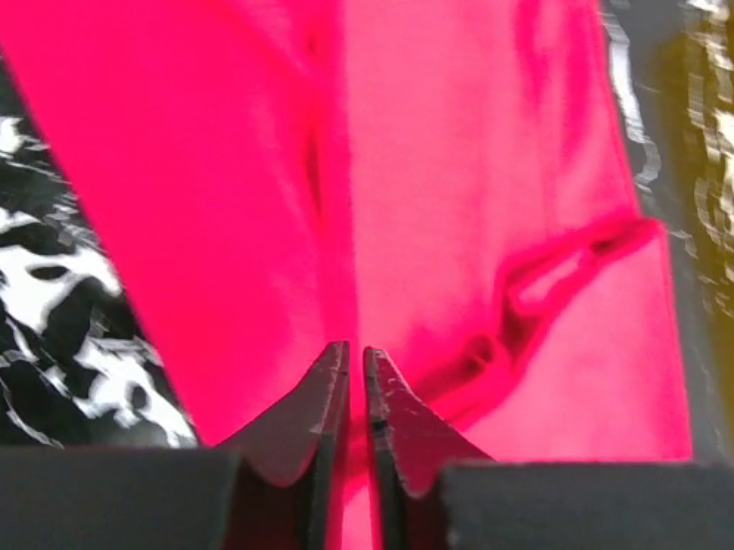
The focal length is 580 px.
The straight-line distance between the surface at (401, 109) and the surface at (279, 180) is 5 centimetres.
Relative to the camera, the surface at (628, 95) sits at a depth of 28 centimetres.
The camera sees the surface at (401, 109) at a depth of 19 centimetres.
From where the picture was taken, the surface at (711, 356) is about 35 centimetres away.
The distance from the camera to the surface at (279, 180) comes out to 17 centimetres.
